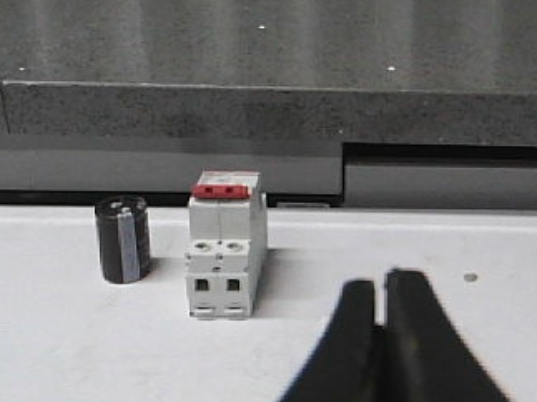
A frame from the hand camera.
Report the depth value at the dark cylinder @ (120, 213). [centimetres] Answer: I'd say 47.7 cm.
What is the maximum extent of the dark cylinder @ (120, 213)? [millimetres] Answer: Around 51 mm long.
